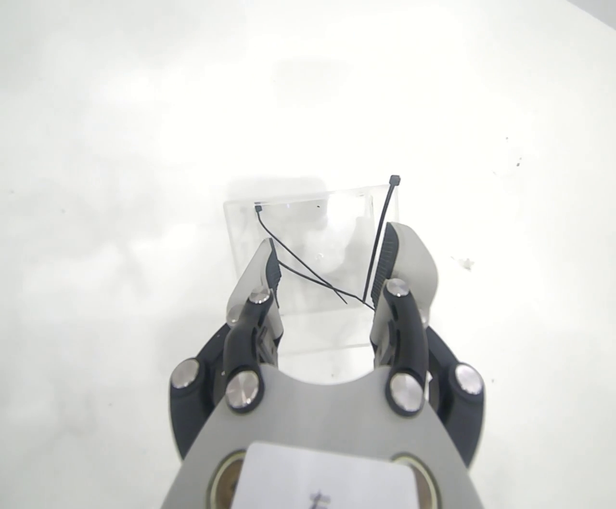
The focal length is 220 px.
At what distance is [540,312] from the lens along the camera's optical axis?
17.3 cm

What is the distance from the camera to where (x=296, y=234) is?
0.514ft

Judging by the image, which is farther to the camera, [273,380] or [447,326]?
[447,326]

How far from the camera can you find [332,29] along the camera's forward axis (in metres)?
0.138

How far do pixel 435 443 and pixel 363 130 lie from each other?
157 mm

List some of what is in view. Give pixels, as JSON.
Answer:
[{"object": "small clear box", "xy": [298, 207]}]

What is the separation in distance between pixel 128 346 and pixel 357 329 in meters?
0.176

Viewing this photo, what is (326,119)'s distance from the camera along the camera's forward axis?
146 mm

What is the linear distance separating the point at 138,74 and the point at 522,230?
0.947 ft

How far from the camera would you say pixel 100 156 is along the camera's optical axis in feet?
0.473

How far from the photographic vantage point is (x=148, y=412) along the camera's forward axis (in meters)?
0.172

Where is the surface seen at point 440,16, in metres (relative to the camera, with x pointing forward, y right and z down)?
(0.139, 0.074, -0.143)

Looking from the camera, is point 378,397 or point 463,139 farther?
point 463,139

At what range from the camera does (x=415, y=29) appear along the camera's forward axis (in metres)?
0.140

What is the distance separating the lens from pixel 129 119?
5.58 inches

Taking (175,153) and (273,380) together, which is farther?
(175,153)

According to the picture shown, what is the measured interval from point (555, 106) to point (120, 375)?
378 millimetres

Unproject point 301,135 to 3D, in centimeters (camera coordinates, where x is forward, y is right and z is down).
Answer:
(14.7, -1.7, -7.1)
